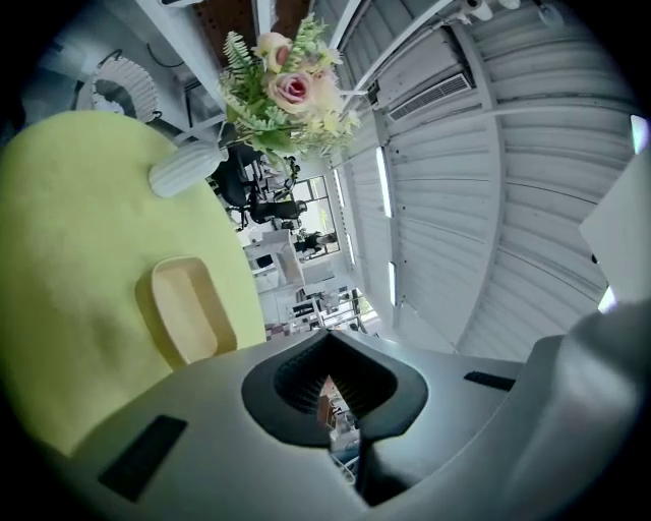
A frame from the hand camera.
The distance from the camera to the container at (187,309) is 0.2m.
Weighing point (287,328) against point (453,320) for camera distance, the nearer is point (287,328).
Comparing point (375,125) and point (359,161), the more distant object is point (359,161).
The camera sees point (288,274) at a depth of 1.9m.
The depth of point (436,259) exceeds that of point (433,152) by 0.7m.
